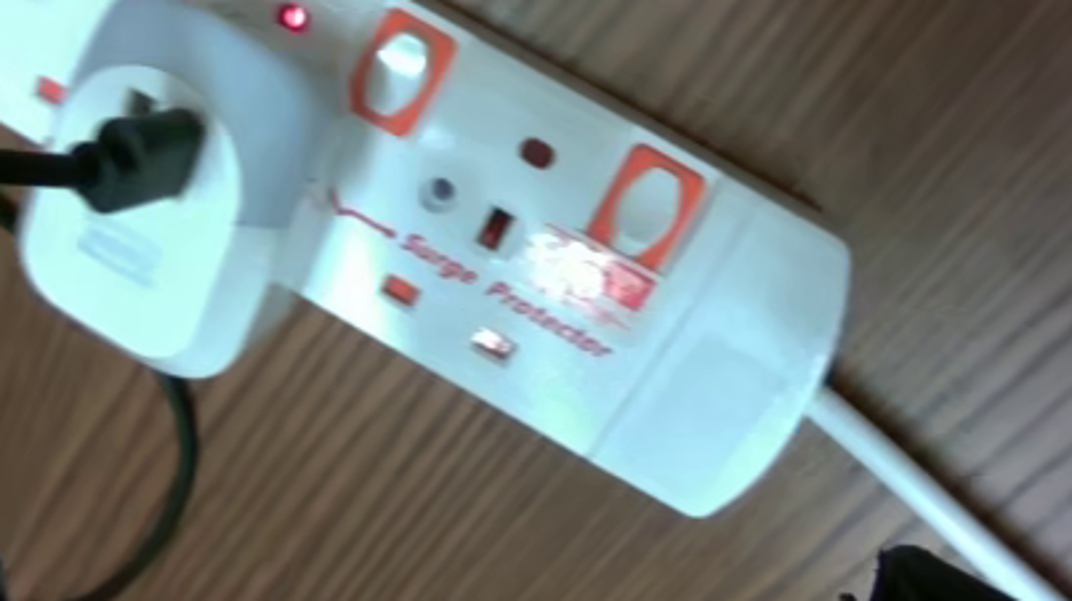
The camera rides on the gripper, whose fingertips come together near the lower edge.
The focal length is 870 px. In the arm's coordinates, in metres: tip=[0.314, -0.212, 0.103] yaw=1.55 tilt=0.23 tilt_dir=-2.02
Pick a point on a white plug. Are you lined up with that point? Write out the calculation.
White plug: at (160, 269)
Where the gripper would land: (542, 314)
Gap right in the image ~ -0.063 m
Gap up in the image ~ 0.015 m
Image right, in the arm's axes = (cos(yaw), sin(yaw)) = (cos(1.55), sin(1.55)) = (0.021, 1.000)
Image up, in the arm's axes = (-sin(yaw), cos(yaw)) = (-1.000, 0.021)
Move = gap right * image right + gap up * image up = -0.063 * (0.021, 1.000) + 0.015 * (-1.000, 0.021) = (-0.016, -0.063) m
Goal = tip + move = (0.314, -0.212) + (-0.016, -0.063) = (0.298, -0.275) m
Length of the move = sqrt((-0.016)**2 + (-0.063)**2) = 0.065 m
Lined up (within 0.02 m)? 0.065 >= 0.02, so no
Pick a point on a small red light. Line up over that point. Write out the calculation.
Small red light: at (291, 11)
Where the gripper would land: (542, 314)
Gap right in the image ~ -0.051 m
Gap up in the image ~ 0.056 m
Image right, in the arm's axes = (cos(yaw), sin(yaw)) = (cos(1.55), sin(1.55)) = (0.021, 1.000)
Image up, in the arm's axes = (-sin(yaw), cos(yaw)) = (-1.000, 0.021)
Move = gap right * image right + gap up * image up = -0.051 * (0.021, 1.000) + 0.056 * (-1.000, 0.021) = (-0.057, -0.050) m
Goal = tip + move = (0.314, -0.212) + (-0.057, -0.050) = (0.257, -0.262) m
Length of the move = sqrt((-0.057)**2 + (-0.050)**2) = 0.076 m
Already lined up (within 0.02 m)? 0.076 >= 0.02, so no
